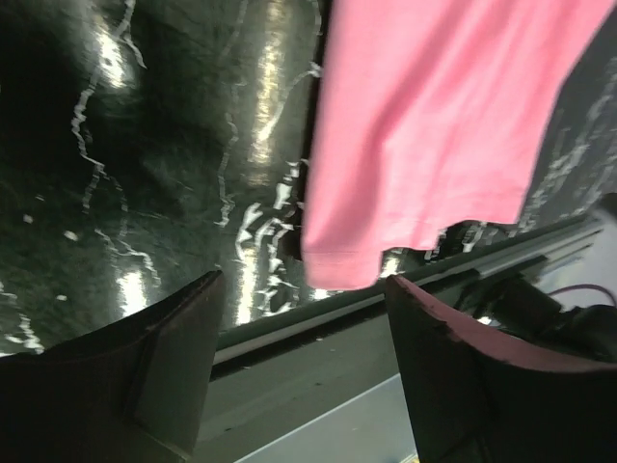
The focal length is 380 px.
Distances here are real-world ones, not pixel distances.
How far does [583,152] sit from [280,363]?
1.256 feet

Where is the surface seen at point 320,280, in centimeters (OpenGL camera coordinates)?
(0.6, -2.6, -21.7)

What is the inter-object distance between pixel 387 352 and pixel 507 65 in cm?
27.5

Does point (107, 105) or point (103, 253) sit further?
point (103, 253)

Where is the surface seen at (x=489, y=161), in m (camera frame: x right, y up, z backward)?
(0.129, 0.053, -0.270)

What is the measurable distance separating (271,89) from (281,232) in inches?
3.04

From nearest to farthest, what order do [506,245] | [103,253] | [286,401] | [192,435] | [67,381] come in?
[67,381] < [192,435] < [103,253] < [286,401] < [506,245]

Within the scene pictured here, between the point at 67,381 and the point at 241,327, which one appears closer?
the point at 67,381

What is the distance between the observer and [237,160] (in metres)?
0.165

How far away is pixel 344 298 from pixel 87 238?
187mm

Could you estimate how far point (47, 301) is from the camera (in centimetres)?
15.0

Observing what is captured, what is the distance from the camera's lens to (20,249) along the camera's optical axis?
134mm

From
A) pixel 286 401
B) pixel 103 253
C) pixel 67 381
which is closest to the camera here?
pixel 67 381

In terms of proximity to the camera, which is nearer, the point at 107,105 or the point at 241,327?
the point at 107,105

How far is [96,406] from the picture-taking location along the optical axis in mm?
61

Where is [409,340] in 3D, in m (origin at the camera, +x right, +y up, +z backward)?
(0.031, -0.033, -0.116)

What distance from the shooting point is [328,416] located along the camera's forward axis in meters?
0.380

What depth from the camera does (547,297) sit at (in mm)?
435

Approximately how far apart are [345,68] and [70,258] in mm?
137

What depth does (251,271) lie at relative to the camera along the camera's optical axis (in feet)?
0.683

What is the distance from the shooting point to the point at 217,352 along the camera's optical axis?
0.235m

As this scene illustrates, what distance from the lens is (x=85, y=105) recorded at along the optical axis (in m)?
0.121

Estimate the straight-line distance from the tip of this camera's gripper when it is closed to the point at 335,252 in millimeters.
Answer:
65

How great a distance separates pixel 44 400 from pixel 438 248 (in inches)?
12.14

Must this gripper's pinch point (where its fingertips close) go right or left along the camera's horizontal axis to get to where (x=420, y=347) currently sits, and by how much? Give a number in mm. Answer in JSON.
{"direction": "right", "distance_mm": 33}

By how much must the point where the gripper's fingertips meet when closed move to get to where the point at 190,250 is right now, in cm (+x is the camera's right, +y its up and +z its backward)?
(-5.4, 1.2, -2.7)

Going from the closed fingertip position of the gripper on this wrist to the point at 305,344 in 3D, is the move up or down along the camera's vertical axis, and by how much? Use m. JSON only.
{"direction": "down", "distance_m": 0.063}
